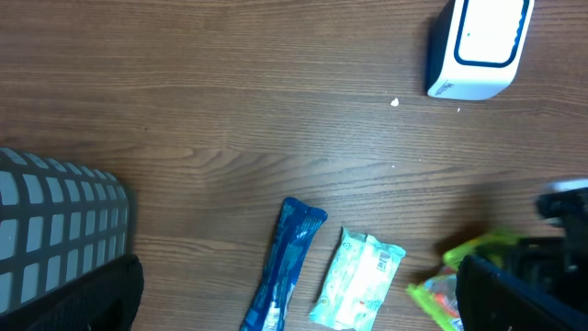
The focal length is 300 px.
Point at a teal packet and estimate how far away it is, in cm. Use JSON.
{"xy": [366, 261], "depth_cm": 37.3}
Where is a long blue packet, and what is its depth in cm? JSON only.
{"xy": [303, 219], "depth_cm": 37.7}
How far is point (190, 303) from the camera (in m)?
0.40
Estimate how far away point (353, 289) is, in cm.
37.1
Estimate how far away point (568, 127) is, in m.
0.41
